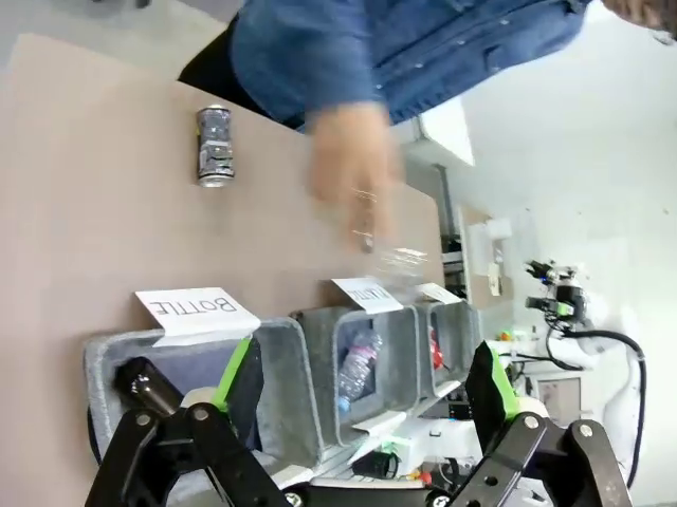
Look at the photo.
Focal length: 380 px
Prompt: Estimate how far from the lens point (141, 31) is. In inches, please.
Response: approx. 50.0 inches

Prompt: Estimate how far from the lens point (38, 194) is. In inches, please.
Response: approx. 13.2 inches

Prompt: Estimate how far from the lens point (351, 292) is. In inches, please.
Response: approx. 26.9 inches

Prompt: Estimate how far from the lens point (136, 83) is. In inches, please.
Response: approx. 17.7 inches

